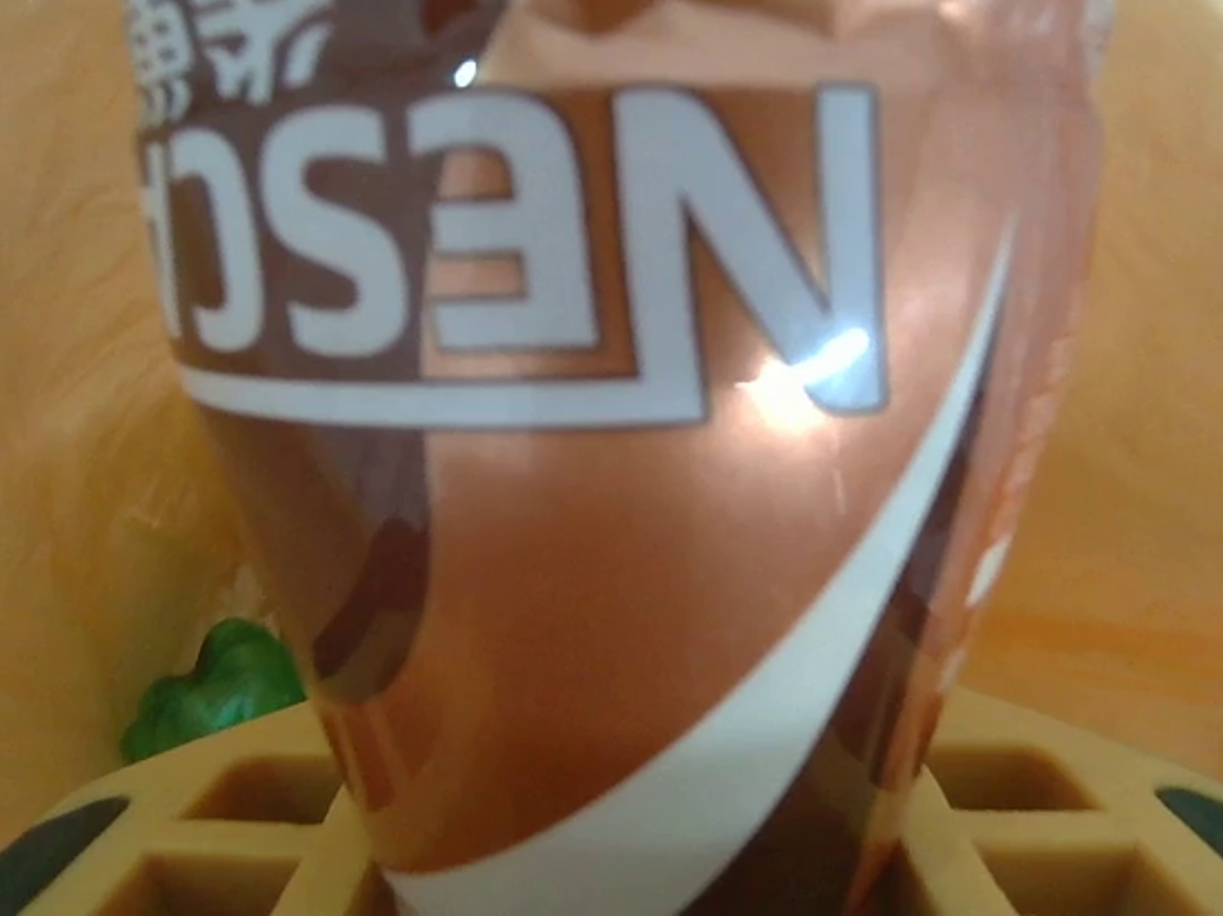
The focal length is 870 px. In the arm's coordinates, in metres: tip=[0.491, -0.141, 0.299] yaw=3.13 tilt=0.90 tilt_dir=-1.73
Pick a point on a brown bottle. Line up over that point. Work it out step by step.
Brown bottle: pixel (659, 405)
Going straight down, the gripper lands at: (634, 692)
Gap right in the picture ≈ -0.009 m, ignoring height (the point only appears right of the landing spot because of the viewpoint)
Gap up in the picture ≈ 0.011 m
Picture right, in the arm's axes = (cos(yaw), sin(yaw)) = (cos(3.13), sin(3.13)) = (-1.000, 0.012)
Picture up, in the arm's axes = (-sin(yaw), cos(yaw)) = (-0.012, -1.000)
Move = gap right * picture right + gap up * picture up = -0.009 * (-1.000, 0.012) + 0.011 * (-0.012, -1.000) = (0.009, -0.011) m
Goal = tip + move = (0.491, -0.141) + (0.009, -0.011) = (0.500, -0.152) m
Distance to move = sqrt(0.009^2 + (-0.011)^2) = 0.014 m
Lined up before moving (within 0.02 m)? 0.014 < 0.02, so yes
